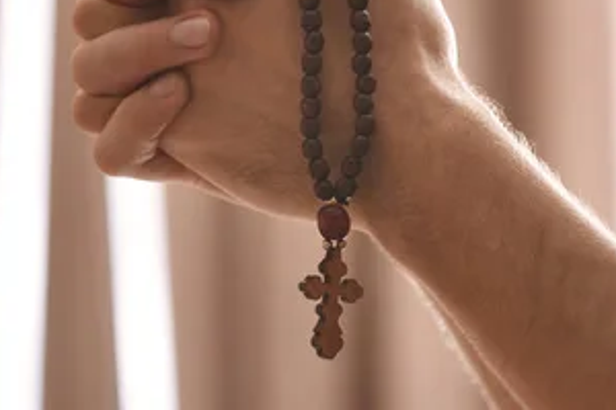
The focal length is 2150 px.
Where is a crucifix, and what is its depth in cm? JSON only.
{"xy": [329, 300], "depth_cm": 76.1}
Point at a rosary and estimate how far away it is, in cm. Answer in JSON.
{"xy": [313, 109], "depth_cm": 77.4}
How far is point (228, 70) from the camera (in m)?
0.811
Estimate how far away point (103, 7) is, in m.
0.841
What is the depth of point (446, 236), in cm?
74.5
